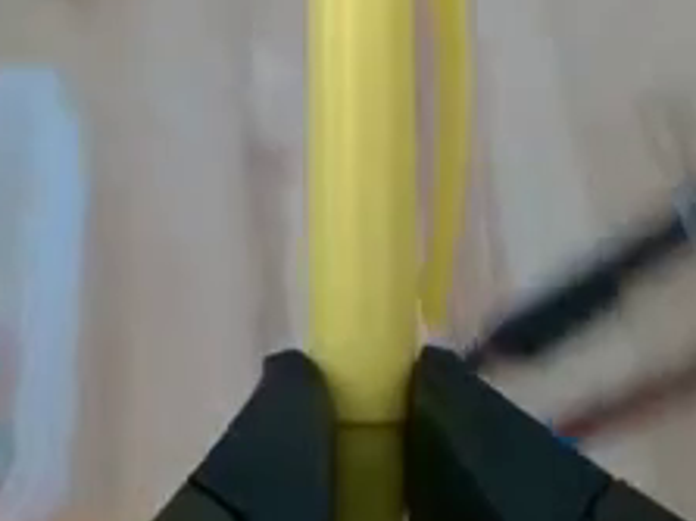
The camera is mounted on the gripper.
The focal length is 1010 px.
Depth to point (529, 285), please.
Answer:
27 centimeters
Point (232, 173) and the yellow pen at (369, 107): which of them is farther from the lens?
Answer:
point (232, 173)
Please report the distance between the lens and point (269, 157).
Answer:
30 centimeters
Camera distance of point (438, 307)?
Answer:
28 centimeters
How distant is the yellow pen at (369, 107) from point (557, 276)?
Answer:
18 centimeters
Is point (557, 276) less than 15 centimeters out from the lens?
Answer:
no
